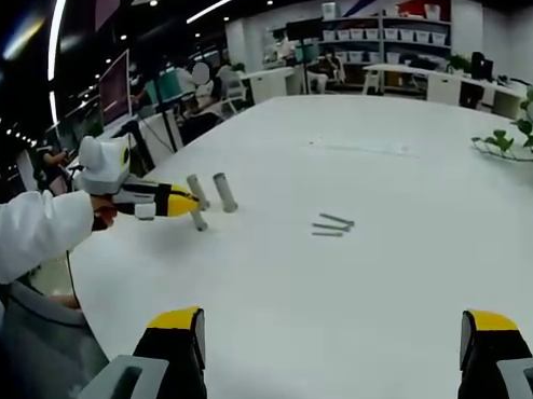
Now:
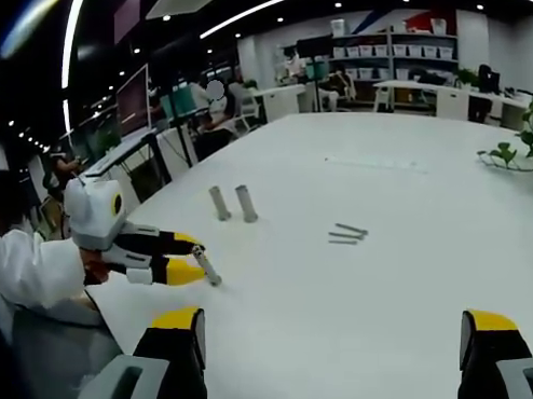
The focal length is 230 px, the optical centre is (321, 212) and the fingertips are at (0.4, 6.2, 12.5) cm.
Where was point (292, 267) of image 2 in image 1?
[274, 262]
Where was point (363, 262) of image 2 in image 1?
[350, 255]
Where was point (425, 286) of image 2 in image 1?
[417, 283]
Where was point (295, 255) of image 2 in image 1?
[276, 248]
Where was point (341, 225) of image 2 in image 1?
[326, 216]
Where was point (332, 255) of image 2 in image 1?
[318, 248]
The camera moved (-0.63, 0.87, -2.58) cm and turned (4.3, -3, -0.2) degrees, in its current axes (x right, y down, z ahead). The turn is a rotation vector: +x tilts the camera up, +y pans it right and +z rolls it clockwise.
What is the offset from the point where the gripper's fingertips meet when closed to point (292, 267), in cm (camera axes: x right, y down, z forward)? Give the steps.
In image 1: (274, 262)
Lens distortion: small
Without the rotation = (274, 262) rotated by (-4.3, 3, 0.2) degrees = (285, 280)
Disparity in y = 280 - 267 = 13 px
Pixels from centre = 280 - 212 = 68 px
Depth = (focal length · move down - pixels from centre · move ahead) / disparity = (230 · 0.87 - 68 · (-2.58)) / 13 = (200.1 - (-175.44)) / 13 = 375.54 / 13 = 28.9 cm
Right of the camera ≈ -3.6 cm
Down from the camera ≈ 7.1 cm
From the fingertips = (right, down, depth) - fingertips = (-3.6, 7.1, 28.9) - (0.4, 6.2, 12.5) = (-4.0, 0.9, 16.4) cm
Between the fingers? no
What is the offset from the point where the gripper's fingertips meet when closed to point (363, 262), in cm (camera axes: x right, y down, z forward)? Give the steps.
In image 1: (350, 255)
Lens distortion: too large to triangulate
Depth by eye ≈ 28.9 cm
Right of the camera ≈ 5.4 cm
Down from the camera ≈ 6.5 cm
From the fingertips = (right, down, depth) - fingertips = (5.4, 6.5, 28.9) - (0.4, 6.2, 12.5) = (5.0, 0.3, 16.4) cm
Between the fingers? no
